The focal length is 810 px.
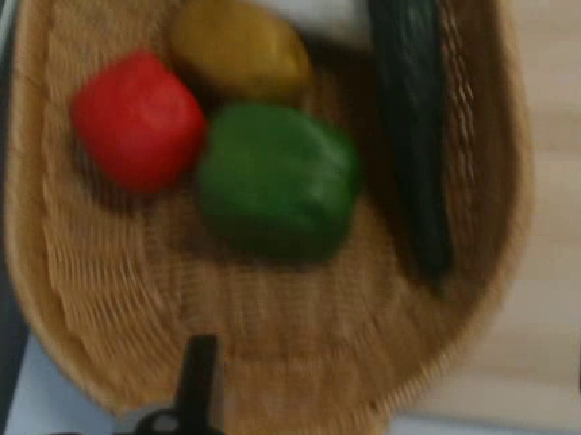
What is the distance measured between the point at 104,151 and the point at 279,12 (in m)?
0.126

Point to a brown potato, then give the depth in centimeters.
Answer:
[241,46], 44.3 centimeters

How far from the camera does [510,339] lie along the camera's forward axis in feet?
1.373

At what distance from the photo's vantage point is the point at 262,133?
1.374 feet

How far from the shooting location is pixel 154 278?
0.451m

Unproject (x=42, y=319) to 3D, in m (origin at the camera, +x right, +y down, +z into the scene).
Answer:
(-0.123, 0.051, 0.403)

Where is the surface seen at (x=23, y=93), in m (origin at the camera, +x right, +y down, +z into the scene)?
(-0.148, -0.069, 0.447)

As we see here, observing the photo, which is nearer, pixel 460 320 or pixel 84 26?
pixel 460 320

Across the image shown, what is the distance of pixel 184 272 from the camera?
1.482ft

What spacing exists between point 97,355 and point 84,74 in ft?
0.565

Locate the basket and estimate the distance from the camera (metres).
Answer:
(112, 284), 0.445 metres

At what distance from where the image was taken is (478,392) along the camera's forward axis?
0.412 metres

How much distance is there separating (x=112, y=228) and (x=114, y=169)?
43 mm

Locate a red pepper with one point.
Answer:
(137, 120)

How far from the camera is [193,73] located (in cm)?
45.3

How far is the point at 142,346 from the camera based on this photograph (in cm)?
43.1

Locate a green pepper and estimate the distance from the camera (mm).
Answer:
[281, 178], 408 mm

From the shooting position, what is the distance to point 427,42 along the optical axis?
423 mm

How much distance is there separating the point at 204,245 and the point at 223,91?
0.284 ft

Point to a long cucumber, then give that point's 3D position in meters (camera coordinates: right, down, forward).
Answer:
(404, 66), at (0.058, -0.077, 0.421)
